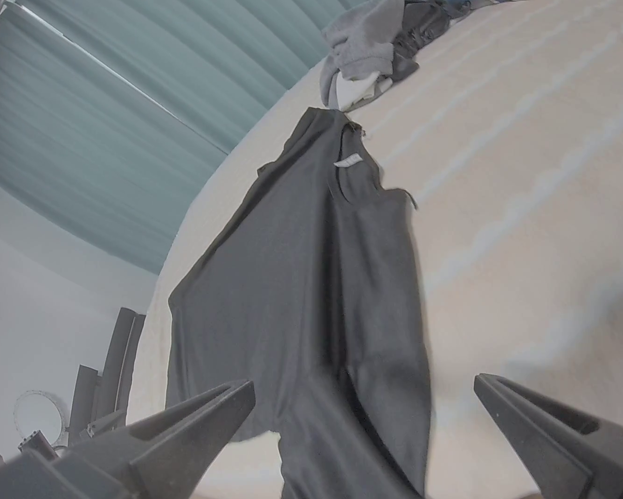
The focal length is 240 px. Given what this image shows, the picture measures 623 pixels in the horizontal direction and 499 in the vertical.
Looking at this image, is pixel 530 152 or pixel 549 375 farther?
pixel 530 152

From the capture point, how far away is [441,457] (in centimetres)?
9.4

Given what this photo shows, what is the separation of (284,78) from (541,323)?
5.542 feet

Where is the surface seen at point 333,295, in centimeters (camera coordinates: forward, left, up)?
(20.5, -1.9, -3.9)

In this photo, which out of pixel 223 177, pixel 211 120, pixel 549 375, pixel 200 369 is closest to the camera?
pixel 549 375

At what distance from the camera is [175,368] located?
430mm

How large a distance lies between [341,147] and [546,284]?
0.940ft

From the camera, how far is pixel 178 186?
1.804 m

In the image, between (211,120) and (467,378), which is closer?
(467,378)

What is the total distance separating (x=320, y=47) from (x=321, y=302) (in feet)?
5.281

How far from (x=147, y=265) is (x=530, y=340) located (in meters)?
2.943

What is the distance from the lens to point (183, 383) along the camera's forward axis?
0.376 meters

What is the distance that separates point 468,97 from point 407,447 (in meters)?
0.312

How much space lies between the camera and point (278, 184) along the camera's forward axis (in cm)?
43.2

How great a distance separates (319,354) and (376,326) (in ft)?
0.161

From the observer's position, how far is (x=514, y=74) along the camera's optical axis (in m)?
0.162

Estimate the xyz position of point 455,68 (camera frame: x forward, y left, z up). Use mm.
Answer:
(238, -177, 244)

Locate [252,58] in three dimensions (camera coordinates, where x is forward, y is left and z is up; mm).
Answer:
(1238, 395, 1131)

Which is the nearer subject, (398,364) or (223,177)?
(398,364)

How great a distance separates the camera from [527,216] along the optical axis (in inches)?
4.44

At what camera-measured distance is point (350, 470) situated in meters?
0.117

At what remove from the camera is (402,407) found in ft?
0.388

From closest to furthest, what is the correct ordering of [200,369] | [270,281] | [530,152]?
[530,152], [270,281], [200,369]
